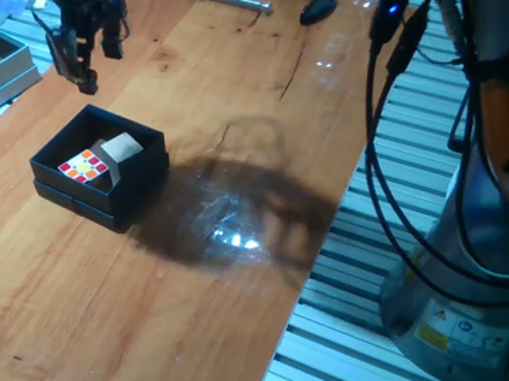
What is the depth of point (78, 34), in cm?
75.3
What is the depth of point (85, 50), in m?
0.760
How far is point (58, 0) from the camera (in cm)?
72.1
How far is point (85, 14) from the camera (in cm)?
74.6
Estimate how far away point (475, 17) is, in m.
0.490
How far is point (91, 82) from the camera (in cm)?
79.2
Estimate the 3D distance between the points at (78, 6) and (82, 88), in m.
0.105
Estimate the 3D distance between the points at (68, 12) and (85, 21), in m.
0.028
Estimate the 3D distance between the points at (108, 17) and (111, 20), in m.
0.008
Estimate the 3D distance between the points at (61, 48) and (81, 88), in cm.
7.6
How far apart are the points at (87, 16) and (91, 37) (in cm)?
2.4
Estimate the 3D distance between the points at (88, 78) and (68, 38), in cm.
7.2
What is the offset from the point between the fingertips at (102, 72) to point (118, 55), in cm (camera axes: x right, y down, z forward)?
1.8, -2.6, 1.8
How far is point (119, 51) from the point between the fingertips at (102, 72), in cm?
3.8
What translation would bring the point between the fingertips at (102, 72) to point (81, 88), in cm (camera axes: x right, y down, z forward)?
-2.2, 2.6, -3.5
